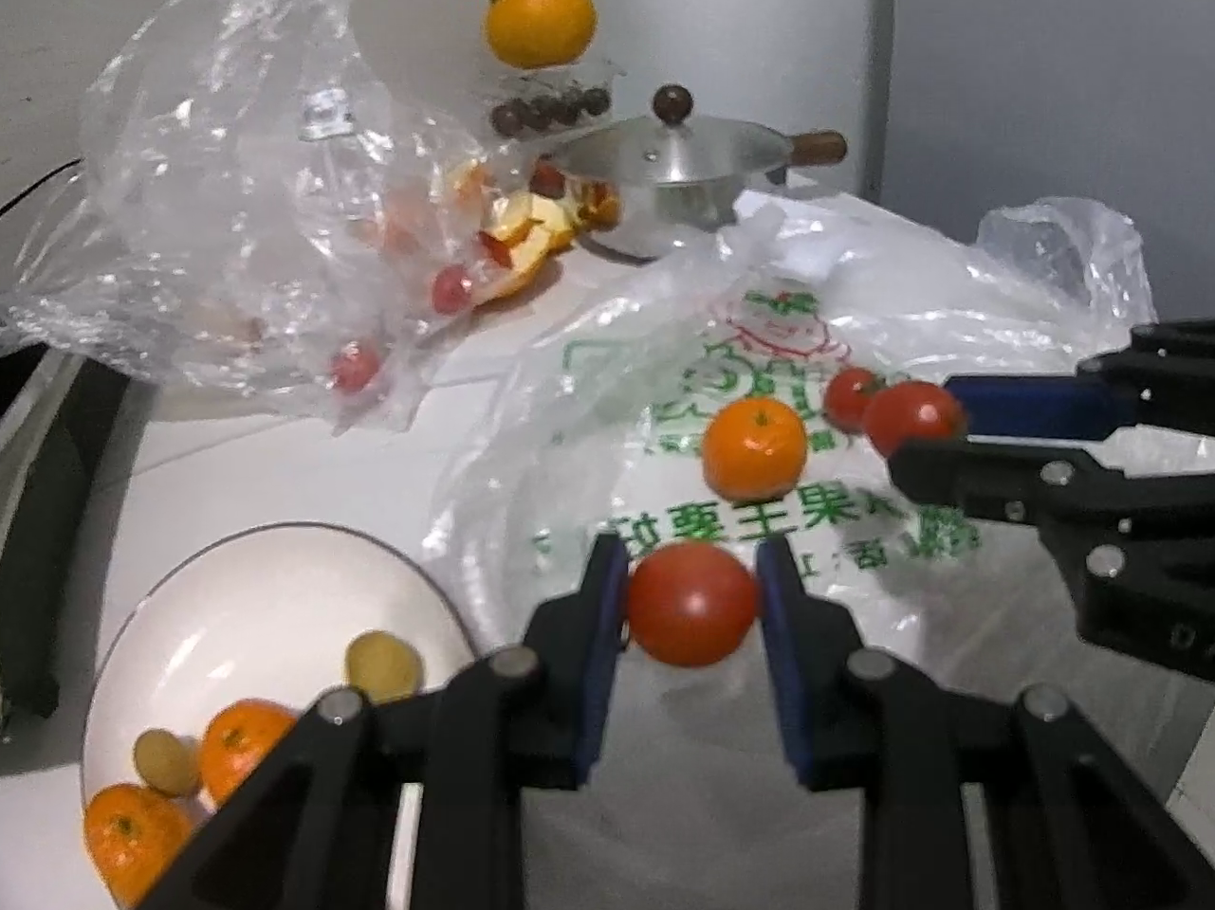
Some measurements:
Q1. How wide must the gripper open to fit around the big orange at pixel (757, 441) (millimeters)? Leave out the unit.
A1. 39

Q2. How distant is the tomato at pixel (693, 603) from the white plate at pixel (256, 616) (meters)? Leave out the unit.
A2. 0.177

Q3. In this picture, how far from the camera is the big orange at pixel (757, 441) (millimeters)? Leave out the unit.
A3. 207

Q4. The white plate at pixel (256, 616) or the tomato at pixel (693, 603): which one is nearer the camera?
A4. tomato

